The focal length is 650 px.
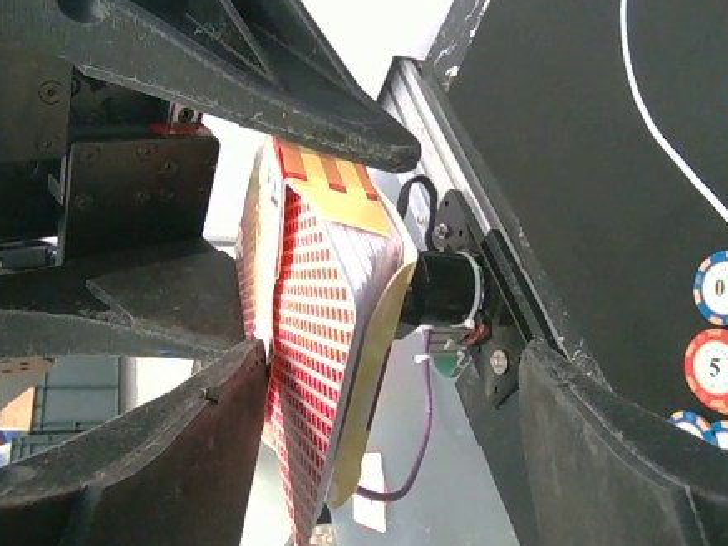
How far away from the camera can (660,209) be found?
0.380 m

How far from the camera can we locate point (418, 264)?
519 mm

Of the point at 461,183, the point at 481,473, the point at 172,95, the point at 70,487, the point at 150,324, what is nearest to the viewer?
the point at 70,487

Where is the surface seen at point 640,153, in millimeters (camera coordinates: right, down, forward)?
(173, -75, 396)

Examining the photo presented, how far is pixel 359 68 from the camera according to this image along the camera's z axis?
0.741 meters

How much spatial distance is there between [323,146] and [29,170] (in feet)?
0.317

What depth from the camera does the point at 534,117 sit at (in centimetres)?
50.0

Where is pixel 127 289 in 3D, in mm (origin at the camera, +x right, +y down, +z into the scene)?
(-70, 5, 196)

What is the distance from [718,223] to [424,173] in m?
0.360

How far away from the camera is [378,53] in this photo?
0.729 m

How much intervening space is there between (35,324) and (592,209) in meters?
0.356

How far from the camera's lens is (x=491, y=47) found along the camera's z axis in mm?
562

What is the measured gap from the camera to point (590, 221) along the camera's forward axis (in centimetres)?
43.5

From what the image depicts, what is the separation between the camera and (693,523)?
59 millimetres

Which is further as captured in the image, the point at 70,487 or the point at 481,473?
the point at 481,473

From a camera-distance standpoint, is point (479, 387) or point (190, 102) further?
point (479, 387)

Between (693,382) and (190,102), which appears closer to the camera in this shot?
(190,102)

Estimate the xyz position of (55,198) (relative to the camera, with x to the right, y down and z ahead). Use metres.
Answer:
(-0.092, -0.022, 0.199)

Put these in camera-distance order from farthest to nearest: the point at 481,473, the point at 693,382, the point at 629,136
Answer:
the point at 481,473
the point at 629,136
the point at 693,382

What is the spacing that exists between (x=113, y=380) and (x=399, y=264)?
2.597 m

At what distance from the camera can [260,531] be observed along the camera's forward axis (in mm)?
1095

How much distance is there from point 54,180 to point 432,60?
1.740 feet

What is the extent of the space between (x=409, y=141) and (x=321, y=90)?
2.7 cm
